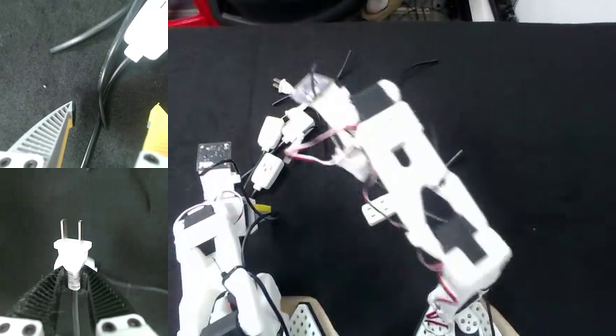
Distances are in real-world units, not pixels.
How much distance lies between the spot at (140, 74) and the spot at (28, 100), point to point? 9.8 cm
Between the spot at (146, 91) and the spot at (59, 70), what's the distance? 7.3 cm
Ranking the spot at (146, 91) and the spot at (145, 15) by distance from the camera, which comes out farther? the spot at (146, 91)
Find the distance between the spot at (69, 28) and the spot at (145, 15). 5.8 cm
